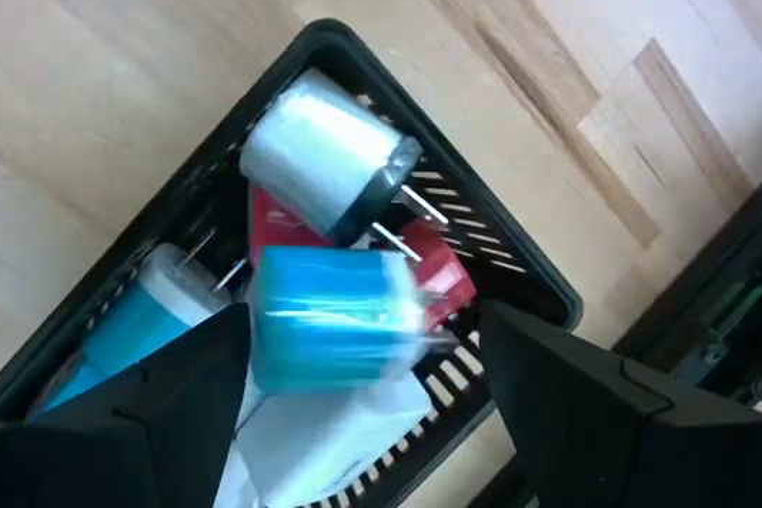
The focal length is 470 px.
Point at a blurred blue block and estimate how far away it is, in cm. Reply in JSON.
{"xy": [331, 316], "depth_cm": 10.3}
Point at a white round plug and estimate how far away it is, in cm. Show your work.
Pixel: (323, 151)
Endpoints: (311, 228), (388, 122)
Apparent span = sqrt((388 - 311)^2 + (228 - 122)^2) = 131 px
True span: about 3.0 cm
Depth = focal length * true span / apparent span = 470 * 3.0 / 131 = 10.8 cm
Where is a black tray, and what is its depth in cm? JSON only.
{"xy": [527, 287], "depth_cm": 14.1}
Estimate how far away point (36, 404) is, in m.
0.13
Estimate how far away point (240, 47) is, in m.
0.14
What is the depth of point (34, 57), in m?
0.13
